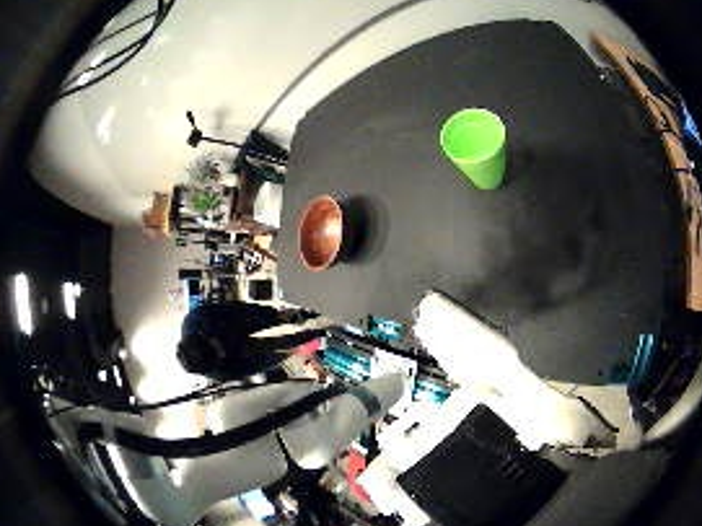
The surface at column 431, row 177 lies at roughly thirty-seven centimetres from the camera.
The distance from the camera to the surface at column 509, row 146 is twenty-six centimetres.
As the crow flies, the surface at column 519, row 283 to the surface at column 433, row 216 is twenty centimetres.
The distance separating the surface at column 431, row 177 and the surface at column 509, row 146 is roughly seventeen centimetres.
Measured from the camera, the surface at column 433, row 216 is thirty-seven centimetres away.
